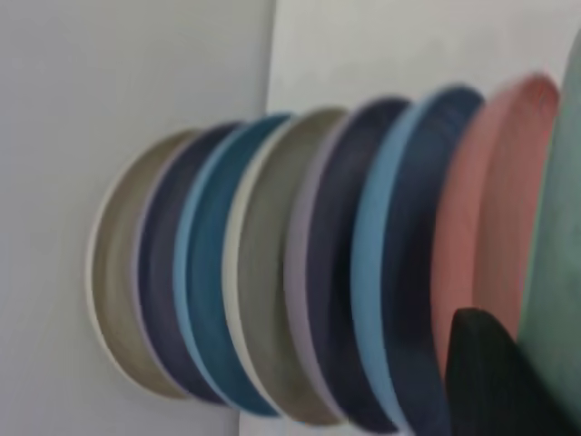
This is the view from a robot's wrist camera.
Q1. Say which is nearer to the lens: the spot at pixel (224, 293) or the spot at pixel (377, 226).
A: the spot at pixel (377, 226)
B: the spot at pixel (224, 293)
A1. A

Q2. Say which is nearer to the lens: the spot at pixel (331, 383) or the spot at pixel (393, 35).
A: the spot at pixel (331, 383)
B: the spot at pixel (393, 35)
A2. A

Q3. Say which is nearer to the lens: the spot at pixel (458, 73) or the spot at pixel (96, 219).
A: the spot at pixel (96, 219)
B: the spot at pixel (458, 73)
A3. A

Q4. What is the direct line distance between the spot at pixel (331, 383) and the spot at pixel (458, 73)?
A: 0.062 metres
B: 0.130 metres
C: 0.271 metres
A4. C

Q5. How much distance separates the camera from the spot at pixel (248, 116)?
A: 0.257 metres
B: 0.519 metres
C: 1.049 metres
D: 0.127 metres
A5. B

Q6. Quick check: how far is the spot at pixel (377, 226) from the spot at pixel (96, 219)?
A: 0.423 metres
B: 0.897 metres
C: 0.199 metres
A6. C

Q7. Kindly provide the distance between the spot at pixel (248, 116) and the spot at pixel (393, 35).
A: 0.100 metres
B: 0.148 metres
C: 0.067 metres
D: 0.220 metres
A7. B

